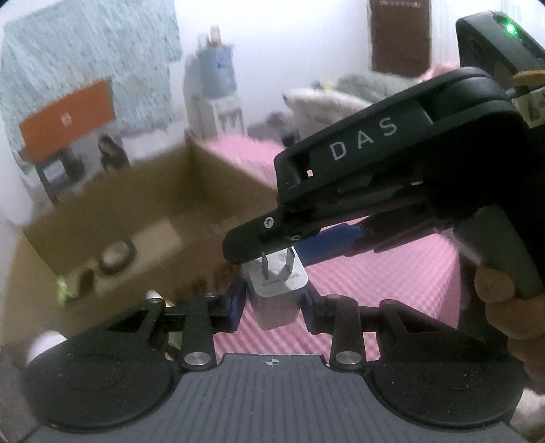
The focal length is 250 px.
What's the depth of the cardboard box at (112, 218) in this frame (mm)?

approximately 342 millimeters

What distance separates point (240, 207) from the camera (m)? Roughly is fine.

approximately 0.31 meters

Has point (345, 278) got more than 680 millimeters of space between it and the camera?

nope

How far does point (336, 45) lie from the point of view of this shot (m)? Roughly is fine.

approximately 2.15 meters

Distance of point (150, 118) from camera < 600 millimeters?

nope

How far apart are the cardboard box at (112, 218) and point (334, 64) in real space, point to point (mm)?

approximately 2699 millimeters

